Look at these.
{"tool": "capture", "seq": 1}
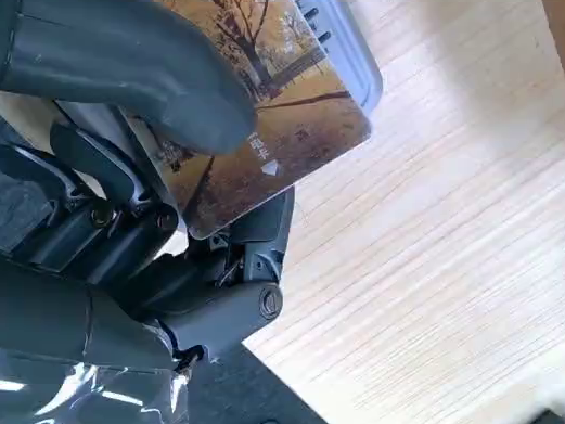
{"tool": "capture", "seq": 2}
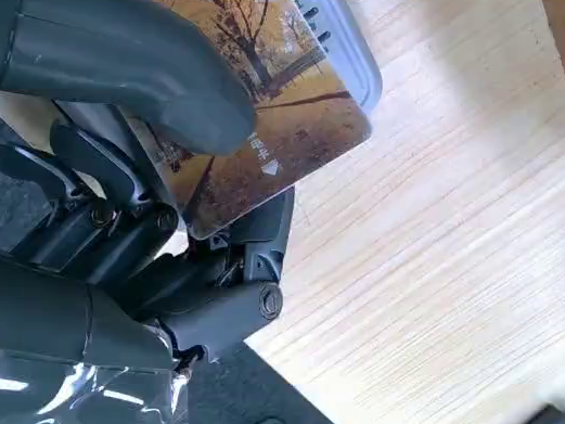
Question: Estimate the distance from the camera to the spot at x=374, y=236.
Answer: Looks like 22.5 centimeters.

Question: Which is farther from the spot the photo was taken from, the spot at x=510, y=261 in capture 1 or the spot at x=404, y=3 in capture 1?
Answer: The spot at x=510, y=261 in capture 1 is more distant.

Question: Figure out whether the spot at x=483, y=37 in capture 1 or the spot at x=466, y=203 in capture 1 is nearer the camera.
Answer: Looks like the spot at x=483, y=37 in capture 1.

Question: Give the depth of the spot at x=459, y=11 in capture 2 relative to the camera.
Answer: That's 18.2 centimeters.

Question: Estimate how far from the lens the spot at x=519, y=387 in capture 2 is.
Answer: It's 32.6 centimeters away.

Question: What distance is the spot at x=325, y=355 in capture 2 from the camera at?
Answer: It's roughly 25.9 centimeters from the lens.

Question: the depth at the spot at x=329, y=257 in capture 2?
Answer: That's 22.3 centimeters.

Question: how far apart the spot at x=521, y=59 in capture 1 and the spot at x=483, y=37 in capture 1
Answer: Straight line: 2.3 centimeters.

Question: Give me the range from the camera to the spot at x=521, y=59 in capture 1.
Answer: 19.9 centimeters or so.

